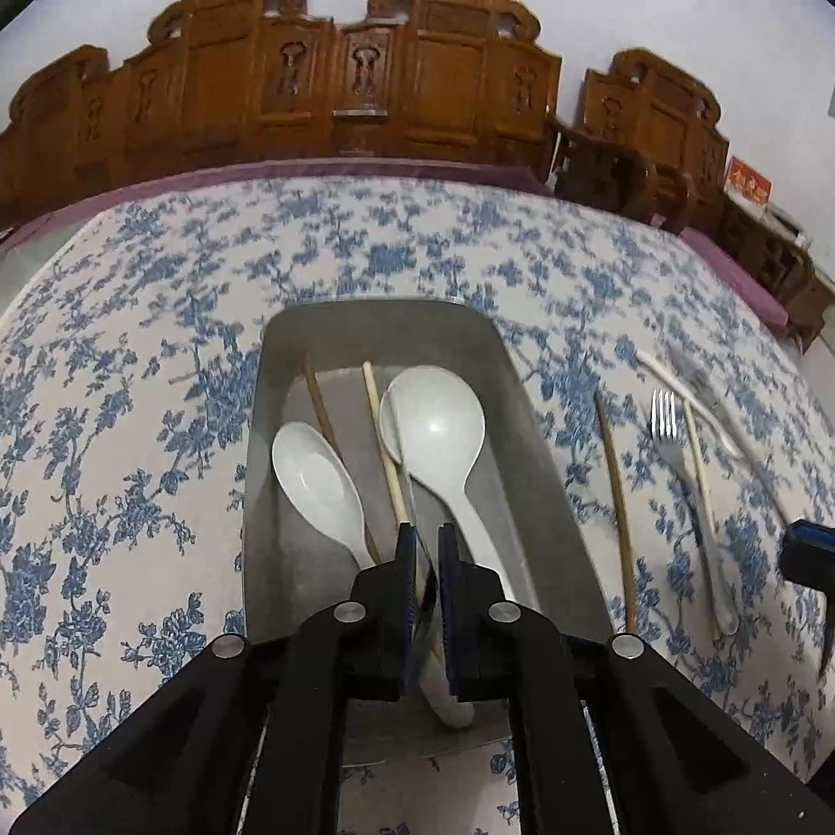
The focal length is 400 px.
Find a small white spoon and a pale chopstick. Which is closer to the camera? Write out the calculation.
Small white spoon: pixel (315, 476), depth ≈ 18.1 cm
Pale chopstick: pixel (384, 454), depth ≈ 20.5 cm
Compare the depths: 18.1 < 20.5
Closer to the camera: small white spoon
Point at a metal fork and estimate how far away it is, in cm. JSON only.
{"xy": [675, 450], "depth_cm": 25.0}
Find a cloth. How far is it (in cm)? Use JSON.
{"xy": [666, 546], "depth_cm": 20.1}
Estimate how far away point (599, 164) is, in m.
0.728
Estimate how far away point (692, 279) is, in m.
0.483
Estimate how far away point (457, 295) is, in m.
0.319
